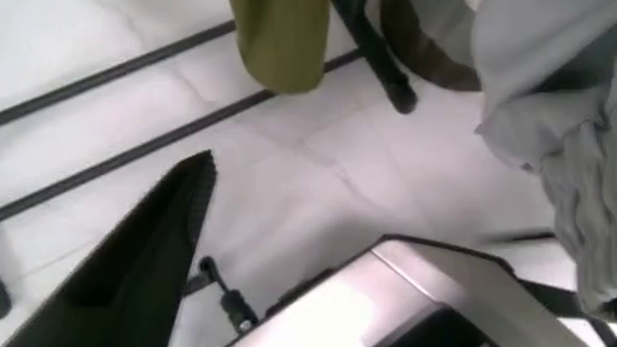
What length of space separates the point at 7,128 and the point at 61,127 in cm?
7.9

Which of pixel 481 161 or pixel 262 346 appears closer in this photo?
pixel 262 346

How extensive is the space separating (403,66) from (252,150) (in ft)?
1.030

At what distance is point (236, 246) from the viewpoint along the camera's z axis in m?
0.755

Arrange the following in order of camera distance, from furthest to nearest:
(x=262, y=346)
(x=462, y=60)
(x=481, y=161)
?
1. (x=481, y=161)
2. (x=462, y=60)
3. (x=262, y=346)

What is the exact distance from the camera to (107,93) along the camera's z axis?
795 millimetres

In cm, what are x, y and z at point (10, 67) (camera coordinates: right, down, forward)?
(-48.2, -17.3, 79.4)

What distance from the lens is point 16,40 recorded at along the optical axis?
2.642 ft

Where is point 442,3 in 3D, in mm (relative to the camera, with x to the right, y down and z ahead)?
(185, -233, 618)

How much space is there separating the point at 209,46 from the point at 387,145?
1.172ft

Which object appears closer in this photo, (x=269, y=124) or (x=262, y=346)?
(x=262, y=346)

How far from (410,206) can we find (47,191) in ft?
1.906

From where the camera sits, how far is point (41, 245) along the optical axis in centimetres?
73.3

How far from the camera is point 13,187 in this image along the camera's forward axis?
751 millimetres

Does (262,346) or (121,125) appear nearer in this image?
(262,346)

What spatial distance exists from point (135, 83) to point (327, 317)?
1.746ft

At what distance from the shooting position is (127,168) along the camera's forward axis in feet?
2.524

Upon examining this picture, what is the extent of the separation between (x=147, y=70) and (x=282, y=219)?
1.126ft

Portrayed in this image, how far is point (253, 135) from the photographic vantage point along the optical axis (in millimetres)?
796

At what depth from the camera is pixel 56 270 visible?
28.62 inches

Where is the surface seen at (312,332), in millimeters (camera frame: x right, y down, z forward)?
(5, 170, 494)

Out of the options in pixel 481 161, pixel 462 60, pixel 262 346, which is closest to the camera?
pixel 262 346

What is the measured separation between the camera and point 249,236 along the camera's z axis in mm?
760
